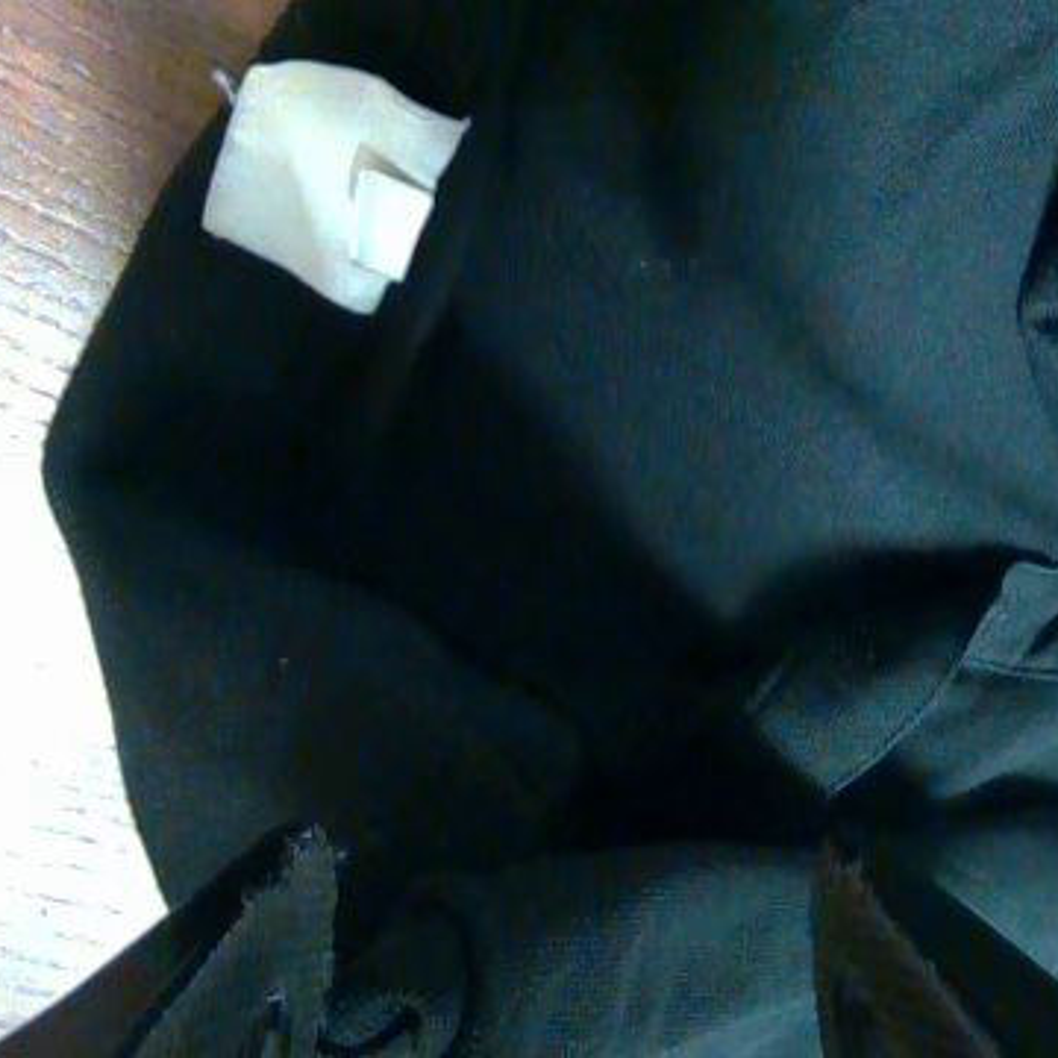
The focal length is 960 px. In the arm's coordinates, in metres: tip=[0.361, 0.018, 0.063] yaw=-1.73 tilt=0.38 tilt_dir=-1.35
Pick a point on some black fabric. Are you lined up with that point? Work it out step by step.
Black fabric: at (871, 480)
Spot straight below the gripper: (410, 625)
Gap right in the image ~ 0.088 m
Gap up in the image ~ 0.016 m
Image right, in the arm's axes = (cos(yaw), sin(yaw)) = (cos(-1.73), sin(-1.73)) = (-0.159, -0.987)
Image up, in the arm's axes = (-sin(yaw), cos(yaw)) = (0.987, -0.159)
Move = gap right * image right + gap up * image up = 0.088 * (-0.159, -0.987) + 0.016 * (0.987, -0.159) = (0.002, -0.089) m
Target = tip + move = (0.361, 0.018) + (0.002, -0.089) = (0.363, -0.071) m
Distance to move = sqrt(0.002**2 + (-0.089)**2) = 0.089 m
Lined up (within 0.02 m)? 0.089 >= 0.02, so no
